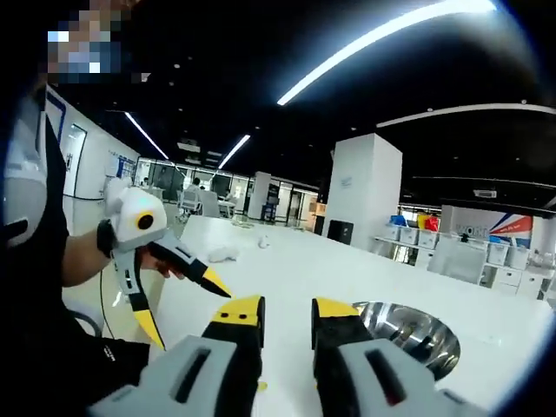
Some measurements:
[request] How much more remote from the camera is the point at (319, 76) than the point at (281, 314), in cm? A rough figure will do.
[reply] 143 centimetres
[request] How much more remote from the camera is the point at (369, 174) than the point at (371, 254), in cm? A rough figure will do.
[reply] 164 centimetres
[request] How much more remote from the camera is the point at (328, 104) than the point at (312, 240), in cm? A rough figure will do.
[reply] 117 centimetres
[request] How far from the camera would you say the point at (268, 66) is, in cm? A rough figure will do.
[reply] 192 centimetres
[request] Distance, the point at (268, 66) to the point at (312, 240), in cm? A rough figure will do.
[reply] 228 centimetres
